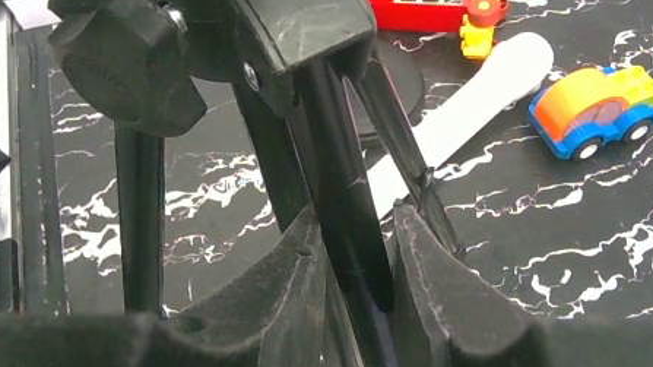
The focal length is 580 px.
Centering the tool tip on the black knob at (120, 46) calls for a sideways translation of 1.9 inches to the left.
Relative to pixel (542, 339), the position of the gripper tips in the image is higher.
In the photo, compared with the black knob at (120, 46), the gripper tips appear lower.
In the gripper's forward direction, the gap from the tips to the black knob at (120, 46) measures 0.3 inches.
